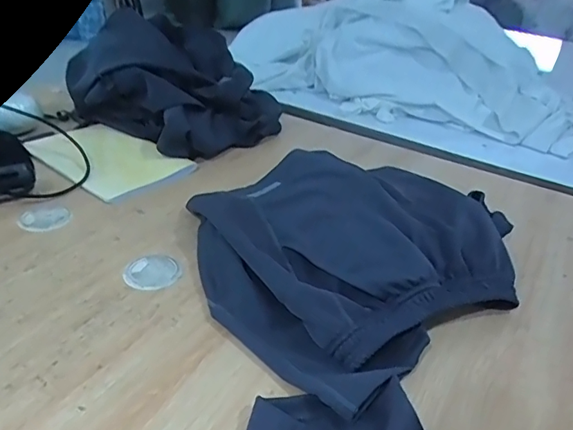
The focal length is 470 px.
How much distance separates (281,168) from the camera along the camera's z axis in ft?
2.427

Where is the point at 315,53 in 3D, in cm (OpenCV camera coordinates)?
(7.8, -43.0, 127.2)

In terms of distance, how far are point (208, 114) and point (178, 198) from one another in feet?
0.762

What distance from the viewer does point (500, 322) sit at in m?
0.541

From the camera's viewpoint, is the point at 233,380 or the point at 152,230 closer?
the point at 233,380

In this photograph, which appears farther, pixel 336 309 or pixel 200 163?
pixel 200 163

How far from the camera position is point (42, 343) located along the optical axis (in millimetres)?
477

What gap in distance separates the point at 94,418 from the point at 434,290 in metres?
0.355

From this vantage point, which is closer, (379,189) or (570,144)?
(379,189)

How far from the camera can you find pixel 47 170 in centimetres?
77.8

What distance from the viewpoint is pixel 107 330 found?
499 millimetres

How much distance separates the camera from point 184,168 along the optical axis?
0.818 m

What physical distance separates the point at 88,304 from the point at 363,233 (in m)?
0.321

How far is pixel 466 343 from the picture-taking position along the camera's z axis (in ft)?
1.662

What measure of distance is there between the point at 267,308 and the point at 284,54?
3.210 feet

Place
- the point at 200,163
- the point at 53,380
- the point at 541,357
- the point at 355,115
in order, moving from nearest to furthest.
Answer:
the point at 53,380, the point at 541,357, the point at 200,163, the point at 355,115

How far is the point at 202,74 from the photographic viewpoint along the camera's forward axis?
2.990ft

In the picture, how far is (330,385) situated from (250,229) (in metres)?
0.222

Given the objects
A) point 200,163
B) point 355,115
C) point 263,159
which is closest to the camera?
point 200,163

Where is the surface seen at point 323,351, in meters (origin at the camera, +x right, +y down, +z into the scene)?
(0.037, 0.136, 0.467)

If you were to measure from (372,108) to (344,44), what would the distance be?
0.204m

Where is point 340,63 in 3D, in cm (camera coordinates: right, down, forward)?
(13.7, -38.3, 120.7)

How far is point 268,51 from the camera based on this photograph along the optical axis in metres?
1.376
